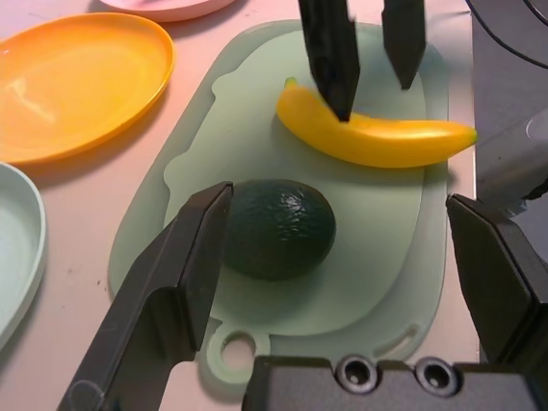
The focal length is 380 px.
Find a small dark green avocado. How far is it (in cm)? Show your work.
Position in the image: (281, 225)
Edge pixels: (275, 279), (286, 180)
Span in the image = √((286 - 275)² + (279 - 180)²) = 100 px
Real span ≈ 5.2 cm
Distance from the camera = focal length × real span / span in the image = 380 × 5.2 / 100 = 19.8 cm
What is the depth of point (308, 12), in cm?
19.0
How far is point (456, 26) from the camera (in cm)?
37.4
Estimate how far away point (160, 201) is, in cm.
27.6
